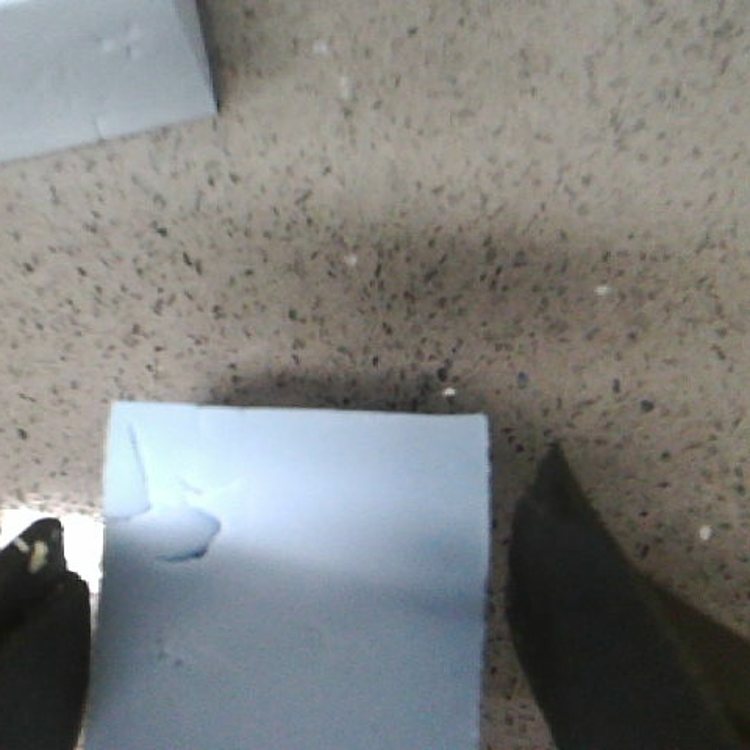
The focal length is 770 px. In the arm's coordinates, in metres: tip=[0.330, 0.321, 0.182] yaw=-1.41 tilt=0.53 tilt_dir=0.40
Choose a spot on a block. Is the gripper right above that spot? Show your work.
Block: at (313, 658)
Spot straight below the gripper: (296, 568)
Error right in the picture ≈ 0.003 m
Error up in the picture ≈ -0.012 m
Picture right, in the arm's axes = (cos(yaw), sin(yaw)) = (cos(-1.41), sin(-1.41)) = (0.160, -0.987)
Picture up, in the arm's axes = (-sin(yaw), cos(yaw)) = (0.987, 0.160)
Move = error right × picture right + error up × picture up = 0.003 × (0.160, -0.987) + (-0.012) × (0.987, 0.160) = (-0.011, -0.005) m
Target = tip + move = (0.330, 0.321) + (-0.011, -0.005) = (0.319, 0.316) m
Distance to move = √((-0.011)² + (-0.005)²) = 0.012 m
Lined up (within 0.02 m)? 0.012 < 0.02, so yes
